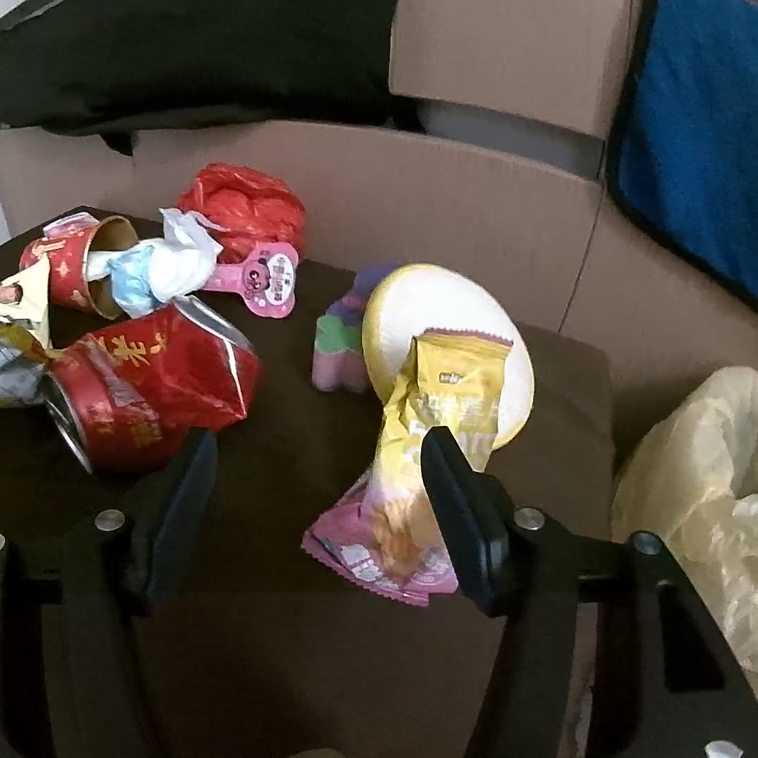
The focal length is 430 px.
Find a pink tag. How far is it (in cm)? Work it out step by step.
Pixel: (268, 283)
Opposite edges: (245, 304), (276, 243)
Apparent span = sqrt((276 - 245)^2 + (304 - 243)^2) = 68 px
Actual span: about 4.7 cm
Depth = focal length * actual span / apparent span = 430 * 4.7 / 68 = 29.7 cm
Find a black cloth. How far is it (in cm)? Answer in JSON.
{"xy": [196, 52], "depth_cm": 28.2}
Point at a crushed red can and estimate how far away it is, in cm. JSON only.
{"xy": [160, 395], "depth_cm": 18.1}
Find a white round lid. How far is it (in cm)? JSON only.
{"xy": [429, 301], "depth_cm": 22.1}
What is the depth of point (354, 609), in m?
0.140
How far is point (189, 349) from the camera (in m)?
0.203
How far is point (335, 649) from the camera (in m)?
0.126
